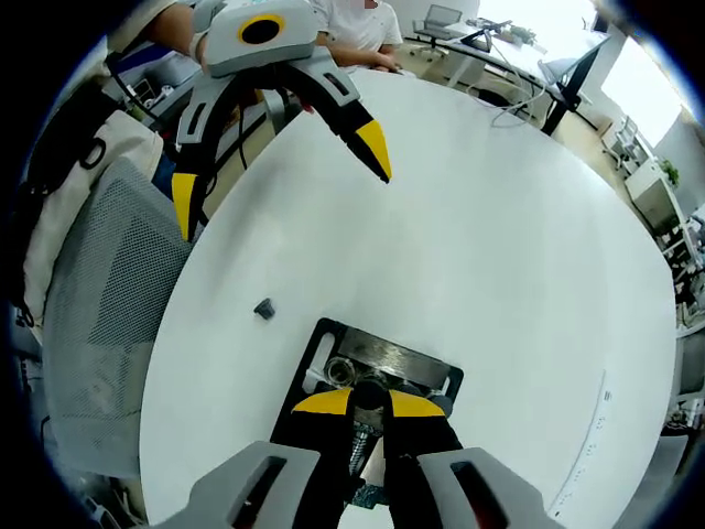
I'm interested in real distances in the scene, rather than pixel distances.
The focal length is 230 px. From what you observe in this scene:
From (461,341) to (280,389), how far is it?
17.0cm

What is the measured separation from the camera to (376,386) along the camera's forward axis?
0.121m

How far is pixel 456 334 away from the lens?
20.0 cm

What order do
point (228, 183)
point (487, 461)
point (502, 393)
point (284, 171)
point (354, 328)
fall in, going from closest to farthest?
point (487, 461), point (354, 328), point (502, 393), point (284, 171), point (228, 183)

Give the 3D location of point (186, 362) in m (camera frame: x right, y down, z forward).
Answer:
(-0.191, 0.088, 0.186)

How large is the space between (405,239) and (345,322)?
0.330 feet

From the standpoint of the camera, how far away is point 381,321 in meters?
0.204

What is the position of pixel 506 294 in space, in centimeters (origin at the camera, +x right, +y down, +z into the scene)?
(14.8, 1.6, 21.2)

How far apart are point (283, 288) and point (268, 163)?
7.00 inches

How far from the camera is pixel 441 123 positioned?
297 millimetres

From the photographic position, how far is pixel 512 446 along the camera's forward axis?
0.160 m

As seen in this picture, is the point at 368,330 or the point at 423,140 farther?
the point at 423,140

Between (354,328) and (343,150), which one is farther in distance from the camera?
(343,150)

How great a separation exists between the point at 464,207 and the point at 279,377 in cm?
26.3

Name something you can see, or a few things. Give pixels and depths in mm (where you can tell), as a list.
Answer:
- vise (380, 358): 153 mm
- small dark stopper (369, 392): 119 mm
- grey mesh chair (99, 331)

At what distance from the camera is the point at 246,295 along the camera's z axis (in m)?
0.210

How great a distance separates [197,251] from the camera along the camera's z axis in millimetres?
224

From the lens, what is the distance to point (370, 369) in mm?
149
